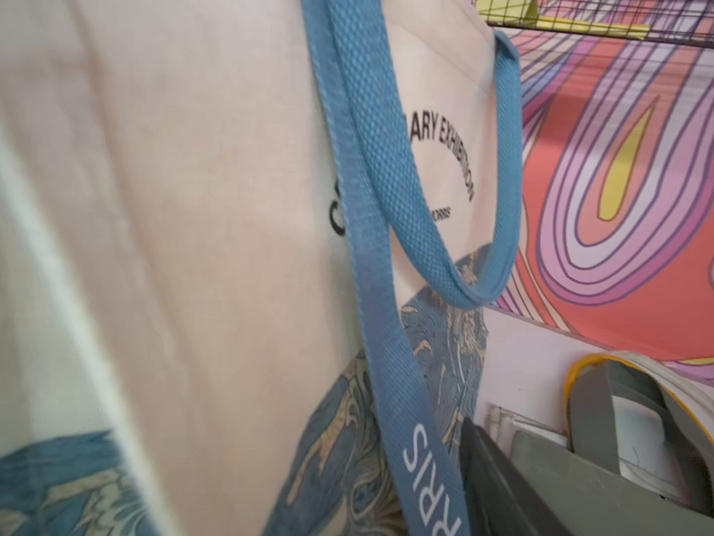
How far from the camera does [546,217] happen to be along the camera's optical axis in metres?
0.478

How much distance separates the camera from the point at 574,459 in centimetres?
28.7

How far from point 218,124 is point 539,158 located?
50.4cm

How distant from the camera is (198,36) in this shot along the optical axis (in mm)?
60

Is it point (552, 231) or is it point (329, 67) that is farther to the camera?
point (552, 231)

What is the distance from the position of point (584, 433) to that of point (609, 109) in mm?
371

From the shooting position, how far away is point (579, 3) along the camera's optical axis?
36.0 centimetres

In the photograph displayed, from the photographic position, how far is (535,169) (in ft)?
1.505

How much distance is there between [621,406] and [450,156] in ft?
1.472

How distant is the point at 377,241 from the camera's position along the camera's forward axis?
0.106 meters

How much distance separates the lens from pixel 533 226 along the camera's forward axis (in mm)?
493

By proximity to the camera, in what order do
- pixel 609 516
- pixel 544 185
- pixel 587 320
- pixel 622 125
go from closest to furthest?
pixel 609 516 → pixel 622 125 → pixel 544 185 → pixel 587 320

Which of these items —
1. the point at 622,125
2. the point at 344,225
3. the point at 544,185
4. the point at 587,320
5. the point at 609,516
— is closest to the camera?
the point at 344,225

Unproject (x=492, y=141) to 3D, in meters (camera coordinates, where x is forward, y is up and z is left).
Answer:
(0.233, 0.090, -0.104)

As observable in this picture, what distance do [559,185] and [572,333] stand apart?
0.246 m

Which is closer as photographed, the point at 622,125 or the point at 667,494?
the point at 667,494

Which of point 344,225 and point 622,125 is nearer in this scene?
point 344,225

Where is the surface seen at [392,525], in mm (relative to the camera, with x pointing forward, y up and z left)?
(61, -47, -7)

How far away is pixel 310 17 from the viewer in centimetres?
8.2

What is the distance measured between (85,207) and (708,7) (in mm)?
550

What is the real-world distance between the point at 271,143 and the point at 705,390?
65.1 cm

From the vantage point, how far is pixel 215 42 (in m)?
0.062

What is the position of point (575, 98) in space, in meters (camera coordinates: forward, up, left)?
(0.400, 0.210, -0.292)
